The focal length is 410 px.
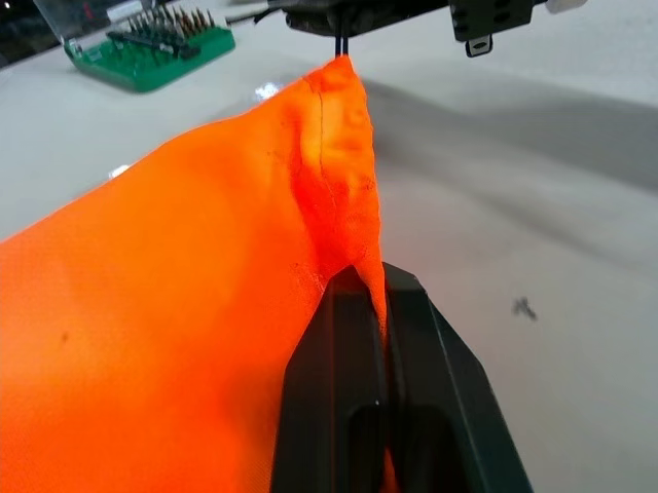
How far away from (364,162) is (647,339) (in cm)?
9.9

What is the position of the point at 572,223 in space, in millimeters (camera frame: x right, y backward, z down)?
(94, -154, -10)

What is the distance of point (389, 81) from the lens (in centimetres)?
26.5

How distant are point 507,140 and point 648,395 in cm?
12.8

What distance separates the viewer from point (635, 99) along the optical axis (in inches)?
7.89

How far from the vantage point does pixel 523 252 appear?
0.489ft

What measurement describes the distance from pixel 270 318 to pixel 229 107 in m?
0.228

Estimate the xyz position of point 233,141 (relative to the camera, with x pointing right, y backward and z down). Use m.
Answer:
(-0.031, -0.134, -0.035)

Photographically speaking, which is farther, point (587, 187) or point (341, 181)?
point (587, 187)

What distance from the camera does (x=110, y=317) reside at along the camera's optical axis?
4.57 inches

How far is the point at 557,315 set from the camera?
12.9 centimetres

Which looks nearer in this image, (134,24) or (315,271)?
(315,271)

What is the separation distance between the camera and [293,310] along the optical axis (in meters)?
0.102

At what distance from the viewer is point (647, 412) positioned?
0.343ft

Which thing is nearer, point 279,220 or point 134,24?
point 279,220

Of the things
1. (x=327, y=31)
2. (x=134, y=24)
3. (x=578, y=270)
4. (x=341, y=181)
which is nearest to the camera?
(x=341, y=181)

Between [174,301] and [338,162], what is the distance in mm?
60

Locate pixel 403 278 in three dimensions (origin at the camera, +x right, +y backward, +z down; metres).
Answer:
(0.015, -0.078, 0.006)

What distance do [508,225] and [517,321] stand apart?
45 millimetres

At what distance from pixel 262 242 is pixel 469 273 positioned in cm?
7.6

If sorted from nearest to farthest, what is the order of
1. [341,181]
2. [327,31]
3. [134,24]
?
[341,181]
[327,31]
[134,24]

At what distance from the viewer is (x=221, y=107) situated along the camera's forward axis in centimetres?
29.2

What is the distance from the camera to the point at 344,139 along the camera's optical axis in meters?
0.112
